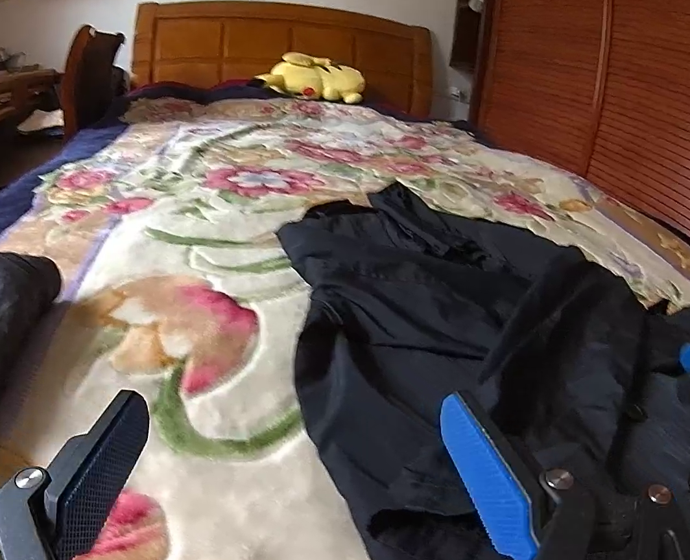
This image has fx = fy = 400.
less depth (the floral blanket at (239,555) vs the yellow plush toy at (314,77)):
the floral blanket
closer one (the wooden headboard at (278,43), the black coat at (434,322)):
the black coat
foreground pick, the spot at pixel (454,407) vs the spot at pixel (178,385):
the spot at pixel (454,407)
sensor-to-spot at pixel (202,366) distance:
25 cm
the spot at pixel (349,19) camera range:
159 cm
measured depth of the spot at pixel (382,161):
91 cm
depth order the spot at pixel (476,27) vs the spot at pixel (305,542) - farther:
the spot at pixel (476,27)
Euclidean distance the black coat at (434,322) to the yellow plush toy at (314,77):
144 cm
